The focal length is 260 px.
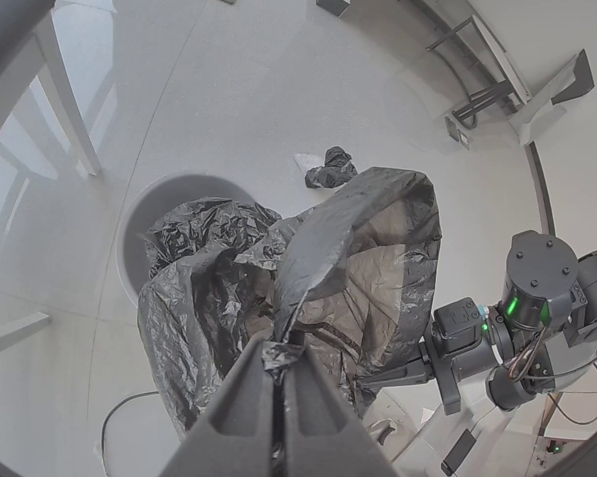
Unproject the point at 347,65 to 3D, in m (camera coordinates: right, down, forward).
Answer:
(0.231, -0.735, 0.963)

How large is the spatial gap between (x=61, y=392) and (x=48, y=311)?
0.600 feet

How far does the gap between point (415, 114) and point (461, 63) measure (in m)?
1.439

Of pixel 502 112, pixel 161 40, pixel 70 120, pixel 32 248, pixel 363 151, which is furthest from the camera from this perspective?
pixel 502 112

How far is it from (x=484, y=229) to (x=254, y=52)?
155.8 centimetres

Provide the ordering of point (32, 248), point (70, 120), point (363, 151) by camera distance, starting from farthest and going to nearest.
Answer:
point (363, 151)
point (32, 248)
point (70, 120)

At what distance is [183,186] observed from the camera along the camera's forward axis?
0.361 meters

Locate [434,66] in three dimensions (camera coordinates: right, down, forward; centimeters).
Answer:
(101.5, -118.1, 150.1)

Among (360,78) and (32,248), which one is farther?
(360,78)

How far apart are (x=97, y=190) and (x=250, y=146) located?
407mm

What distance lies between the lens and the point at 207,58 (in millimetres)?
631

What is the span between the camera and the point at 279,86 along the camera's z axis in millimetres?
757

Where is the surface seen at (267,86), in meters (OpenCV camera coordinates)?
(-0.092, -0.481, 0.731)

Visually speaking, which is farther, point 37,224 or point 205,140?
point 205,140

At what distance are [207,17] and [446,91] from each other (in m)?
1.603

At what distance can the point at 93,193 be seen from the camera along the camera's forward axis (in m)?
0.457

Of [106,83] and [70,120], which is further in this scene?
[106,83]

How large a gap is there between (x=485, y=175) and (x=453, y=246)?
0.831 metres

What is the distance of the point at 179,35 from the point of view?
586 mm

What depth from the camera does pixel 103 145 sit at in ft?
1.549

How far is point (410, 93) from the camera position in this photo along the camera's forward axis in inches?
47.25

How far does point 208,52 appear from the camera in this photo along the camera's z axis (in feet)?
2.079

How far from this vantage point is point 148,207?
13.30 inches
